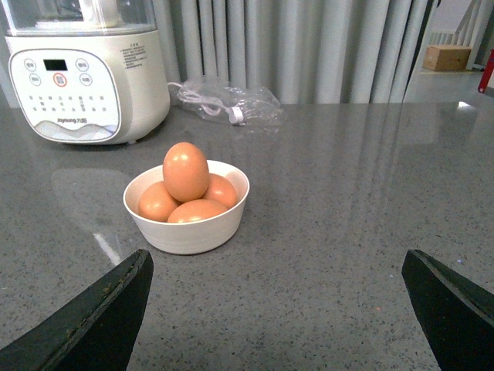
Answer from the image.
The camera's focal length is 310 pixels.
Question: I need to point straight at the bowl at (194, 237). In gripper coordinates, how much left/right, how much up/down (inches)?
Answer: The in-plane displacement from the gripper axis to the bowl at (194, 237) amounts to 2.0 inches to the left and 3.6 inches down.

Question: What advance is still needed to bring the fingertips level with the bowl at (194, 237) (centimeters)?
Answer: About 12.5 centimeters.

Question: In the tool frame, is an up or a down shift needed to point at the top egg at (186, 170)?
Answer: In the tool frame, the vertical direction toward the top egg at (186, 170) is down.

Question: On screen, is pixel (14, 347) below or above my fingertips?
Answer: Pixel (14, 347) appears below the fingertips in the 2D image.

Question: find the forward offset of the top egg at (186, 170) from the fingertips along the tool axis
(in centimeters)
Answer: It's 16.4 centimeters.

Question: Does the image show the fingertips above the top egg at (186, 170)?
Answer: No.

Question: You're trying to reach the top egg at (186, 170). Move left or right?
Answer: It's left for the top egg at (186, 170).

